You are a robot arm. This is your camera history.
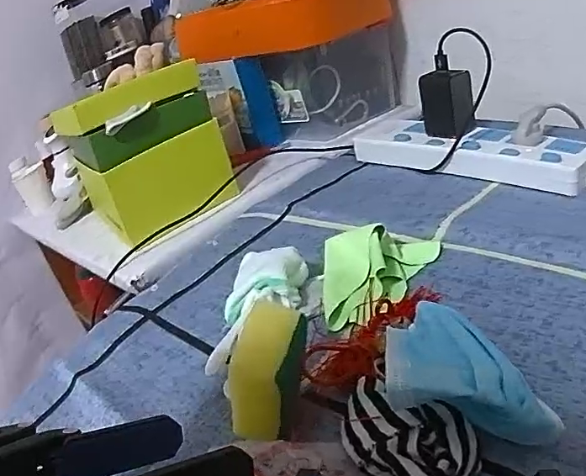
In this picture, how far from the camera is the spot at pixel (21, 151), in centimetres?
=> 102.6 centimetres
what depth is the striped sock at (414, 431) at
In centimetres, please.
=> 20.5 centimetres
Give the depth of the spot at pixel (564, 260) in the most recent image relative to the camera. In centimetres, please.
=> 31.4 centimetres
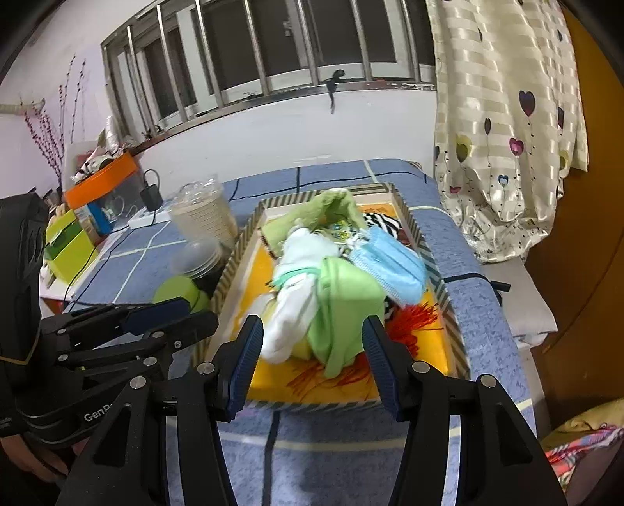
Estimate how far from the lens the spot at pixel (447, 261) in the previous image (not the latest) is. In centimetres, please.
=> 35.4 centimetres
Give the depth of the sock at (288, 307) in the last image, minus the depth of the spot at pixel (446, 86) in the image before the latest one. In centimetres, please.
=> -29.3 centimetres
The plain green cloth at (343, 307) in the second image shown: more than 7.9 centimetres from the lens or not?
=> yes
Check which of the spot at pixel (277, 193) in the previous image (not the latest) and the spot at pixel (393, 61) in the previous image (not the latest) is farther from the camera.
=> the spot at pixel (393, 61) in the previous image (not the latest)
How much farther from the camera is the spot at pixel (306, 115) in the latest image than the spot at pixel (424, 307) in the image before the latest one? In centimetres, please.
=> 31.6 centimetres
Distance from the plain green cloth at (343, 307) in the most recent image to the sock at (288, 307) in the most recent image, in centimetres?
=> 4.3 centimetres
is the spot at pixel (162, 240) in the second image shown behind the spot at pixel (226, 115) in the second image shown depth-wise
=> no
